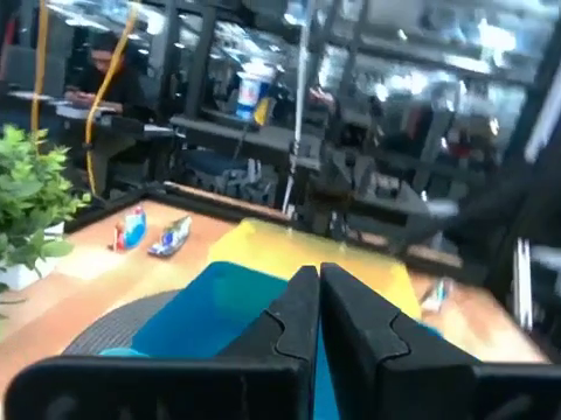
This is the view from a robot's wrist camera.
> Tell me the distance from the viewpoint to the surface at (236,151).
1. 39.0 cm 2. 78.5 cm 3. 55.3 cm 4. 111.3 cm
4.
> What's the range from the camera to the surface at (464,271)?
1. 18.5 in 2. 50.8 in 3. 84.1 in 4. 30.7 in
4.
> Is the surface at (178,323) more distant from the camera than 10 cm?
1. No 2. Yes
2.
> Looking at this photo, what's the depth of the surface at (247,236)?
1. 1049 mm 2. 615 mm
2.
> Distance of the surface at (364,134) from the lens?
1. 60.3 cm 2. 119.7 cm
1.
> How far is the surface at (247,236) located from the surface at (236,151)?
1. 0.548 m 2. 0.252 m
1.
